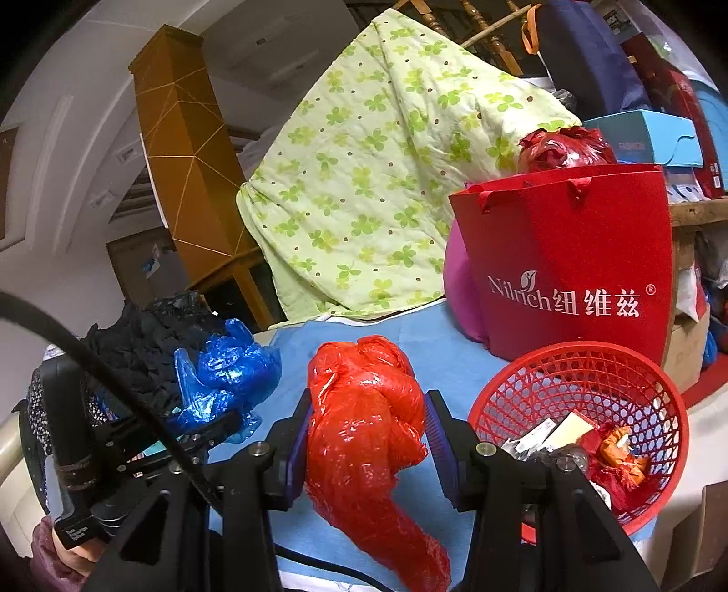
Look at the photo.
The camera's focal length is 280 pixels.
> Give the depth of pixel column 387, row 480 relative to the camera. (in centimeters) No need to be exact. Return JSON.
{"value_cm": 8}
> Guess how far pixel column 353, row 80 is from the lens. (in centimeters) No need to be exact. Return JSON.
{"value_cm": 93}
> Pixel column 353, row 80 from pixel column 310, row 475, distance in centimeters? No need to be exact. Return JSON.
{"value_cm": 144}
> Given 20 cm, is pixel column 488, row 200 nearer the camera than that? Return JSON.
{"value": false}
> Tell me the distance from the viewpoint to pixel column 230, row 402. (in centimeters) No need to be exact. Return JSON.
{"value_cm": 19}
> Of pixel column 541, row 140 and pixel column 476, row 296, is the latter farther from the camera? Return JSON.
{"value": true}
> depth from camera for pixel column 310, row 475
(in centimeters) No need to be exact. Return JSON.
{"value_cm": 9}
